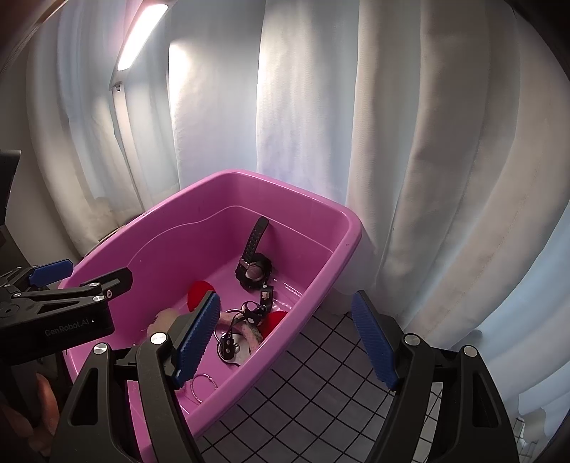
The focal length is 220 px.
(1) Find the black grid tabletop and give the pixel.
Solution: x=314, y=385
